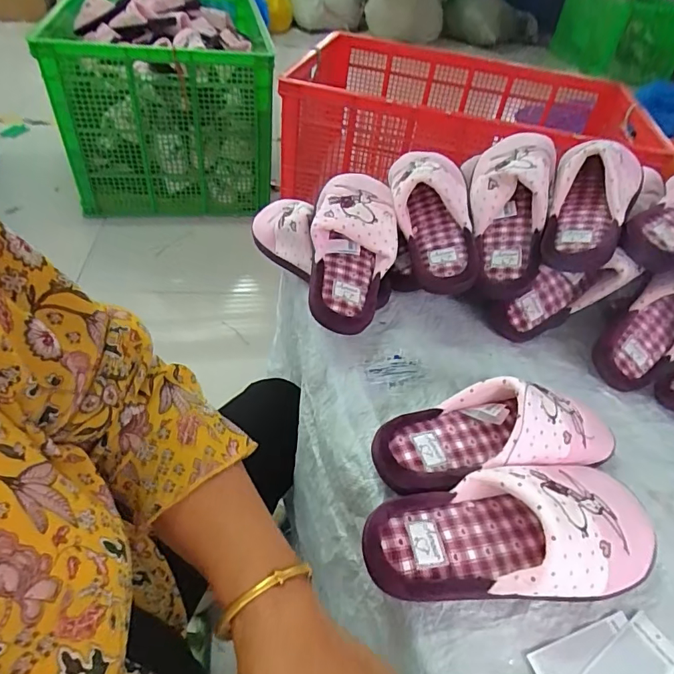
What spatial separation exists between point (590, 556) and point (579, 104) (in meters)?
1.865

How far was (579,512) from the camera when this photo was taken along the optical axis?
356 millimetres

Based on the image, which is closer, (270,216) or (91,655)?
(91,655)

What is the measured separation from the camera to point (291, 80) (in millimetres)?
1199

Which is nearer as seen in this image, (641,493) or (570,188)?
(641,493)

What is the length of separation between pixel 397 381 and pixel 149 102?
1.222 meters

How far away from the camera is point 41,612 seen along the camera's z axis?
197 mm

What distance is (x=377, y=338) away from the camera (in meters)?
0.557

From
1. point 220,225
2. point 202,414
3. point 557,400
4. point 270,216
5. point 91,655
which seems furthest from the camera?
point 220,225

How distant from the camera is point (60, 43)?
3.941 ft

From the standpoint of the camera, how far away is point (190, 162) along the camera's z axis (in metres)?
1.463

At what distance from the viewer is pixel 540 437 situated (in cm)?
40.8

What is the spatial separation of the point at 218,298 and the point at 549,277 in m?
0.979

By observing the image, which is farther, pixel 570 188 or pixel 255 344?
pixel 255 344

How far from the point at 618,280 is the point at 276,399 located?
0.452 m

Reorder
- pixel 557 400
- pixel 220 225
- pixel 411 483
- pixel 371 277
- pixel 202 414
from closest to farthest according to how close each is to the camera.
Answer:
pixel 202 414
pixel 411 483
pixel 557 400
pixel 371 277
pixel 220 225

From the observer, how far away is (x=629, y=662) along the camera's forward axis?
0.342 meters

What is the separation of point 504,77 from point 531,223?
138.7 cm

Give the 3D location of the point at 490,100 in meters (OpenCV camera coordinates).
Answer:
(0.582, -0.896, 1.785)

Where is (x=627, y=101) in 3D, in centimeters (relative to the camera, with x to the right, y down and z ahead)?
(93.4, -75.8, 151.4)

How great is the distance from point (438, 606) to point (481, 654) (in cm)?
4.1

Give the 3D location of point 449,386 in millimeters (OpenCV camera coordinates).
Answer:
(125, 55, 522)

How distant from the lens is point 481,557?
36.0 cm
